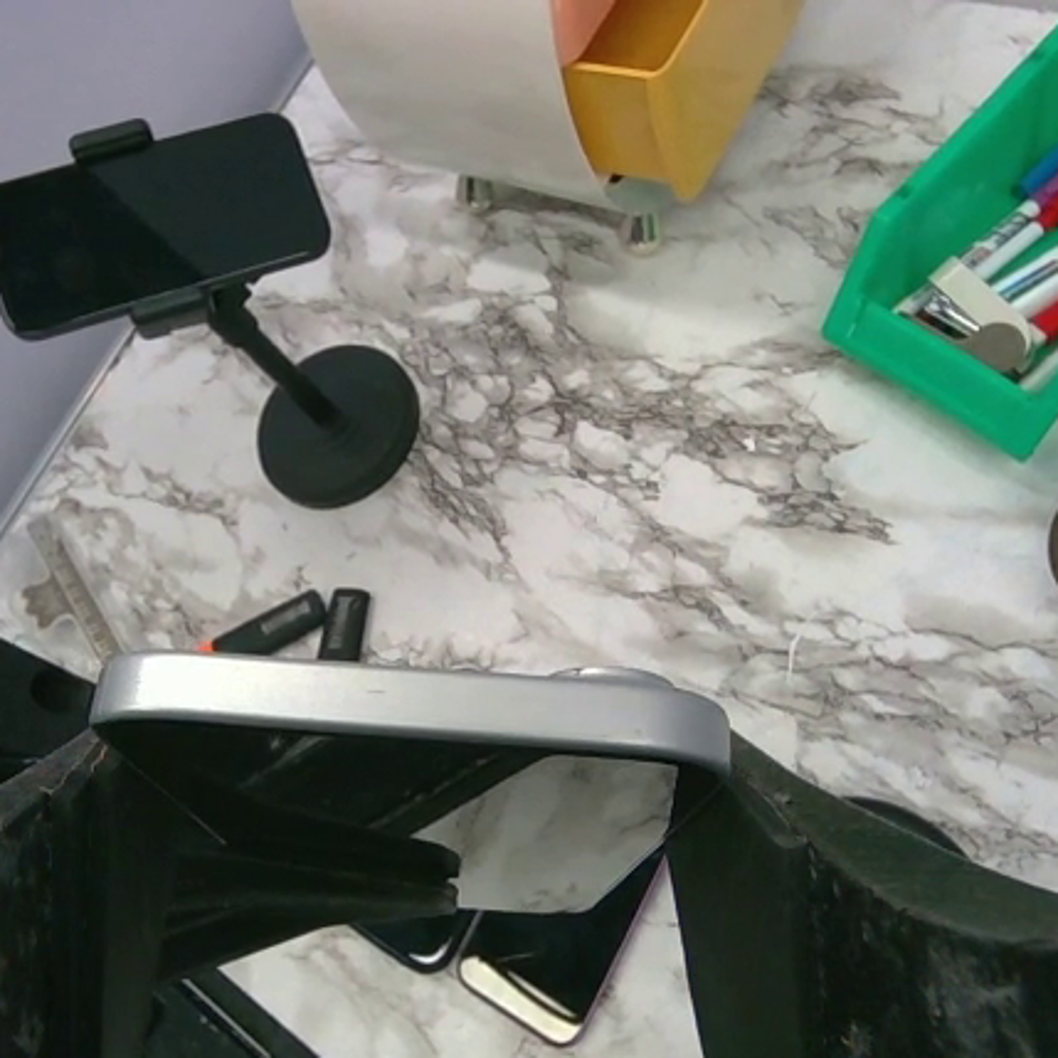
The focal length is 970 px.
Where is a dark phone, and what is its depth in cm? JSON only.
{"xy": [215, 208], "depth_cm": 42.6}
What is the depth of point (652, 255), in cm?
58.5
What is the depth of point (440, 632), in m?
0.558
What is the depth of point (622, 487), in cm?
54.5
